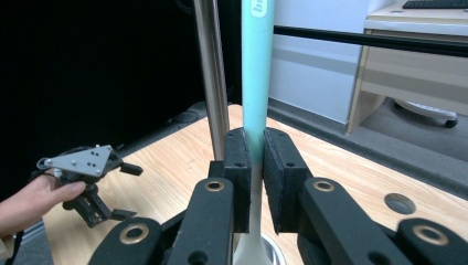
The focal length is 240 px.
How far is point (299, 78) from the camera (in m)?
1.68
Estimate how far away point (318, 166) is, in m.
0.54
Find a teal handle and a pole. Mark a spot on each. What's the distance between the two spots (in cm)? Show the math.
Teal handle: pixel (256, 72), depth ≈ 8.7 cm
Pole: pixel (213, 72), depth ≈ 18.7 cm
Gap across the image ≈ 3.5 cm
Depth gap = 18.7 - 8.7 = 10.0 cm
Total distance = √(gap across the image² + depth gap²) = √(3.5² + 10.0²) = 10.6 cm
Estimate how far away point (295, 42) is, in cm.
157.2
